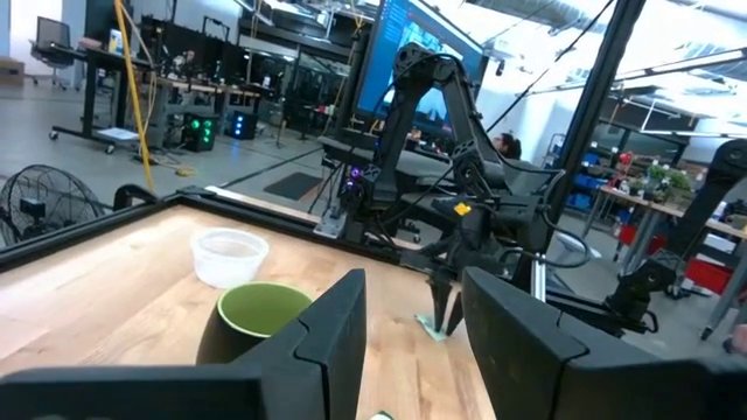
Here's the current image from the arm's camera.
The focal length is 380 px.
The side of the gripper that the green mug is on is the left.
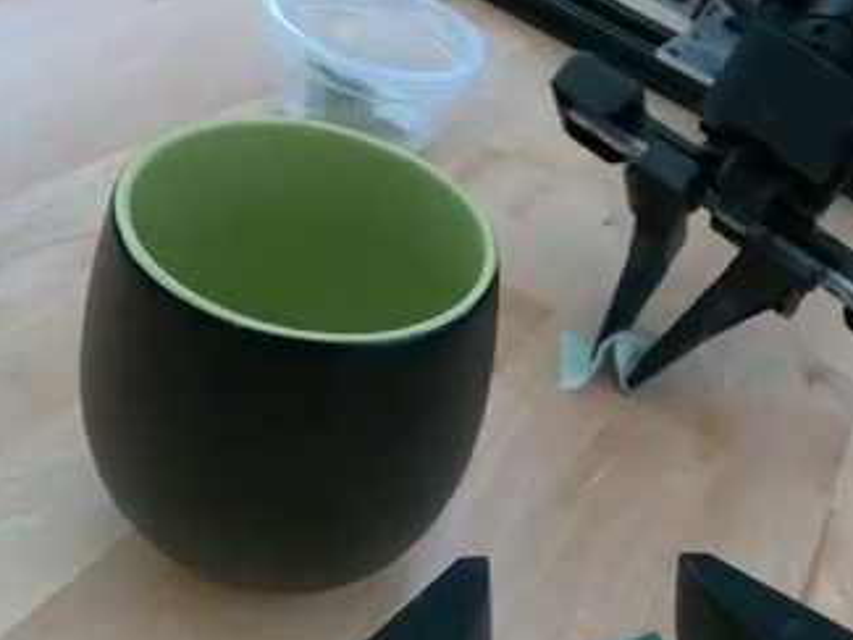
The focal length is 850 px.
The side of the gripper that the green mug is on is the left.
